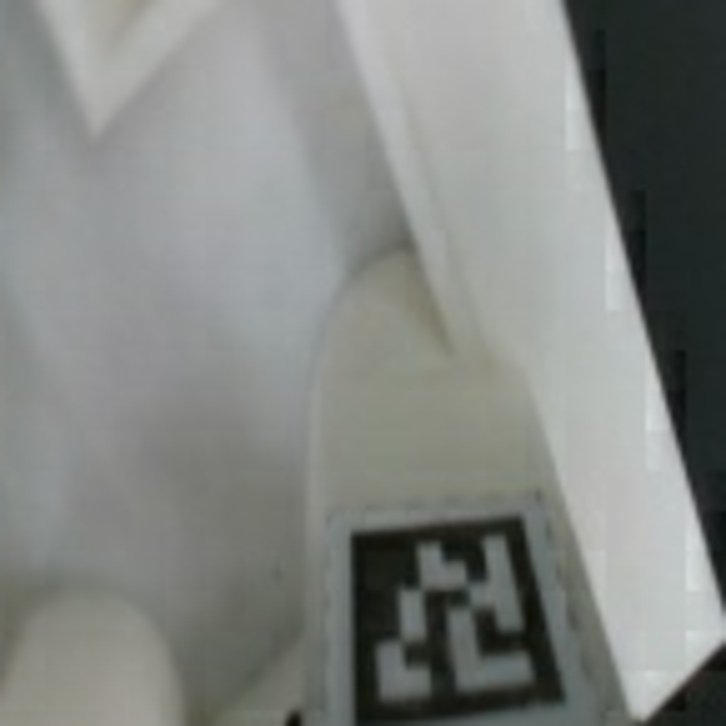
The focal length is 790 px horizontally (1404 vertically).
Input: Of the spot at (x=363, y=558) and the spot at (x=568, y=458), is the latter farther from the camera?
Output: yes
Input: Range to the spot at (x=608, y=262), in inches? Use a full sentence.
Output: The photo places the spot at (x=608, y=262) at a depth of 4.3in.
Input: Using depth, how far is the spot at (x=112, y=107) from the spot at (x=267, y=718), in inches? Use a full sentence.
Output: The distance of the spot at (x=112, y=107) from the spot at (x=267, y=718) is about 3.0in.
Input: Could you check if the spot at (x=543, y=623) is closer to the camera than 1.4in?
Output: no
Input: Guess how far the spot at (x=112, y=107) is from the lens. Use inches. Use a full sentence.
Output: From the viewpoint of this photo, the spot at (x=112, y=107) is 4.1in away.
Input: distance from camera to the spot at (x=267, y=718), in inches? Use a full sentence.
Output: The spot at (x=267, y=718) has a depth from the camera of 6.0in.
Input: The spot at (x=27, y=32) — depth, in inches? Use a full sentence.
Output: The camera sees the spot at (x=27, y=32) at a depth of 5.0in.
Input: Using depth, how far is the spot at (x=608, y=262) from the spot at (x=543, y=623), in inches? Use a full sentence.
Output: A string stretched from the spot at (x=608, y=262) to the spot at (x=543, y=623) would measure 1.7in.
